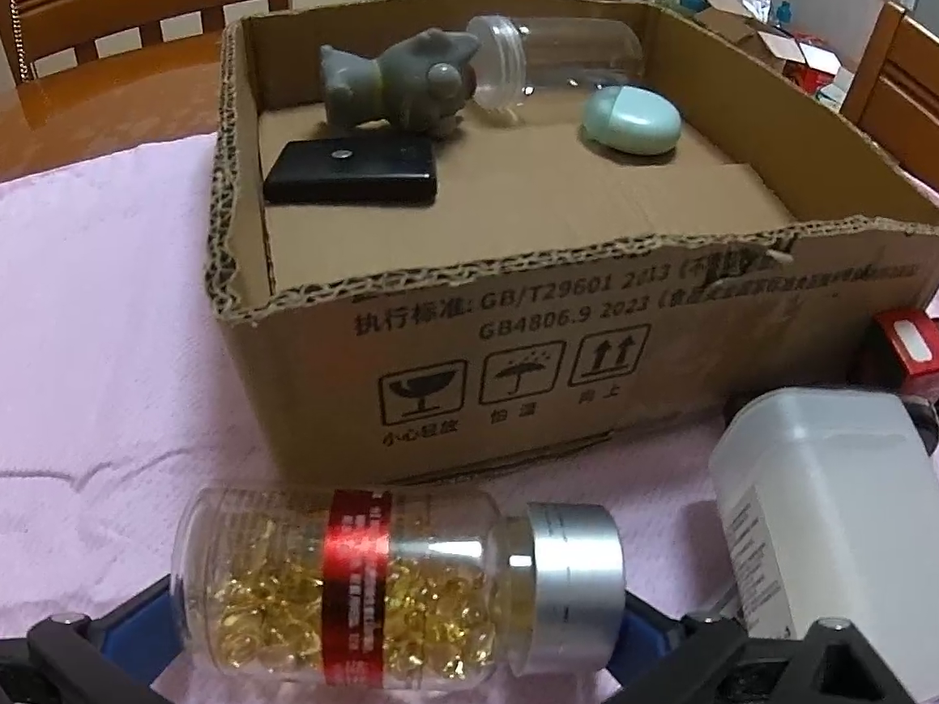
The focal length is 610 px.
**To grasp the pill bottle at pixel column 397, row 589, what opening width is needed?
(1) 2.1 centimeters
(2) 14.6 centimeters
(3) 4.0 centimeters
(4) 7.7 centimeters**
3

**checking depth order, the pill bottle at pixel column 397, row 589 or the box at pixel column 559, row 346 nearer the camera?
(1) the pill bottle
(2) the box**
1

